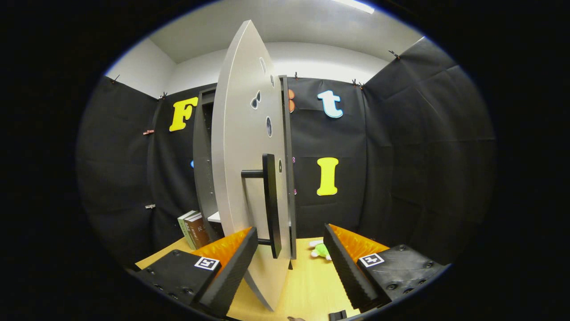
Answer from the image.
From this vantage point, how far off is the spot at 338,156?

~107.5 centimeters.

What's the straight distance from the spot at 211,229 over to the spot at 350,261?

~61.3 centimeters.

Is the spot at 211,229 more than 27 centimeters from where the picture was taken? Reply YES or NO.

YES.

